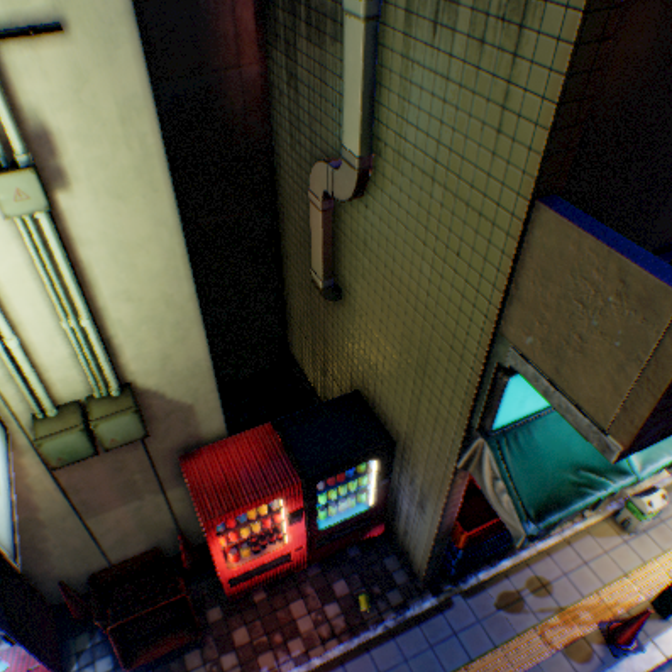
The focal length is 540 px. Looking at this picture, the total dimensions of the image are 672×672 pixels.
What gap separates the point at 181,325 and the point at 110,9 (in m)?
2.47

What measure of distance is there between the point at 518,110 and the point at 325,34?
2.50 metres

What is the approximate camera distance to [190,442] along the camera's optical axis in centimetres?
591

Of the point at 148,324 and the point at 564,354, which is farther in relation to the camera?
the point at 148,324

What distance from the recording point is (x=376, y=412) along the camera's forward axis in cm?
657

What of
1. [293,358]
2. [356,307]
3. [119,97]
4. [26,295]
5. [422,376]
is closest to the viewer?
[119,97]

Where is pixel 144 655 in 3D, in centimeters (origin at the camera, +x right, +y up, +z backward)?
(-225, -376, -607)

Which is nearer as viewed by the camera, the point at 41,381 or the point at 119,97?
the point at 119,97

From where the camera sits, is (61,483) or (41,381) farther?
(61,483)

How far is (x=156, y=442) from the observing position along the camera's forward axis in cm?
566

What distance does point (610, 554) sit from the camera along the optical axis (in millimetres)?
7289

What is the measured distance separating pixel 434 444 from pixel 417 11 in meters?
3.68

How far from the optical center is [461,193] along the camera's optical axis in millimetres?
3859

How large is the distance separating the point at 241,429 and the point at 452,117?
6.33m

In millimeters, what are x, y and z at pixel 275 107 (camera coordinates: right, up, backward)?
(-745, 2705, -6559)

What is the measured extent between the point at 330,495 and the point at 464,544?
1679 millimetres

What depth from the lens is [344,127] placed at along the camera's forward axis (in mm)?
4576

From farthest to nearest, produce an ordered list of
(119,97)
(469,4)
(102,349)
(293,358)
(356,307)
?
(293,358)
(356,307)
(102,349)
(119,97)
(469,4)

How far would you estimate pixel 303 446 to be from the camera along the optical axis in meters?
6.00

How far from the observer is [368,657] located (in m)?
6.28

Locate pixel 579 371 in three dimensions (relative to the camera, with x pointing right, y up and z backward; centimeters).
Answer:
(149, -23, -340)

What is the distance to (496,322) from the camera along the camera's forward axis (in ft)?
13.0

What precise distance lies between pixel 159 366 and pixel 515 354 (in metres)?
3.15
